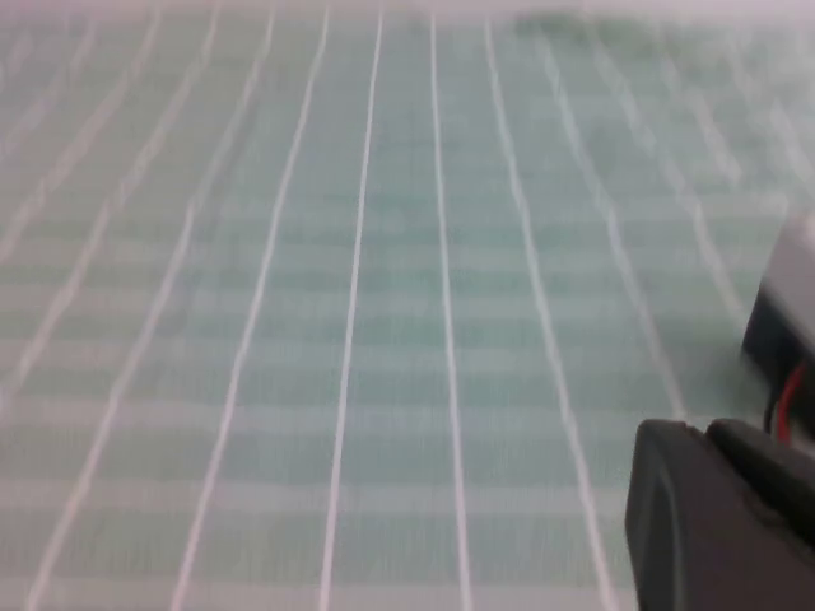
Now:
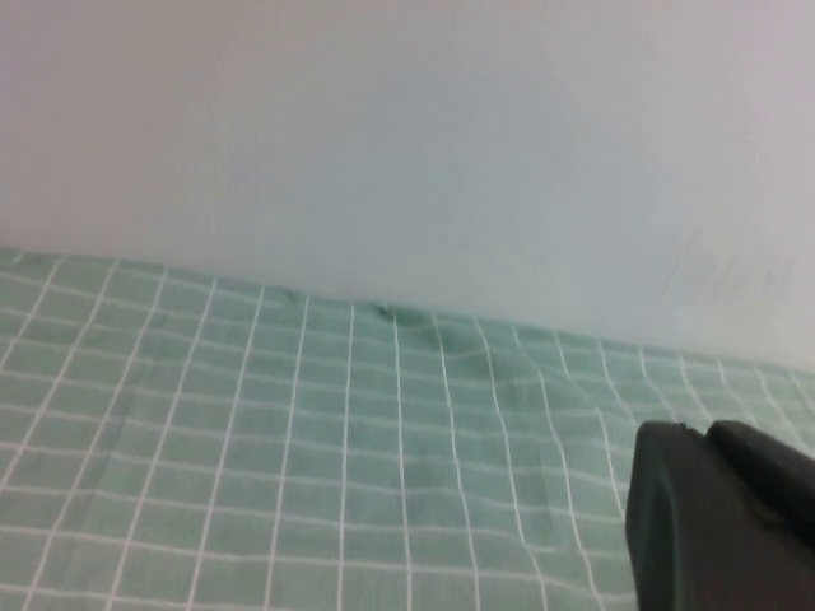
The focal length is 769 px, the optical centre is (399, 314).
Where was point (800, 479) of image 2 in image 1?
on the gripper
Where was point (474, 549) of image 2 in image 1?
[672, 188]
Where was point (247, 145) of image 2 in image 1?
out of view
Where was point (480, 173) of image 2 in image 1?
out of view
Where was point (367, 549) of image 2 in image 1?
[541, 198]
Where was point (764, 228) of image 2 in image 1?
out of view
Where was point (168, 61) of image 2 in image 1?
out of view
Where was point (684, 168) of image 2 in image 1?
out of view
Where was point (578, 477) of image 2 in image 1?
[786, 129]
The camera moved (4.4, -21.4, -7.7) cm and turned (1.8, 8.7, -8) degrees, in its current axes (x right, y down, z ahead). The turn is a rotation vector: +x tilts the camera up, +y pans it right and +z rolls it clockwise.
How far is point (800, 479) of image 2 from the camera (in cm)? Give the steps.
Same point in image 1: it moves with the camera, so can't triangulate
Depth by eye ≈ 9.5 cm
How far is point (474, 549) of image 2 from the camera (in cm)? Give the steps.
Same point in image 1: (672, 188)
Lens distortion: small
Without the rotation = (672, 188) rotated by (-1.8, -8.7, 8) degrees = (558, 247)
Disparity in y = 247 - 549 = -302 px
Pixels from centre = 247 - 314 = -67 px
Depth = (focal length · move down - pixels from centre · move ahead) / disparity = (769 · (-21.4) - (-67) · (-7.7)) / (-302) = (-16456.6 - 515.9) / (-302) = -16972.5 / (-302) = 56.2 cm
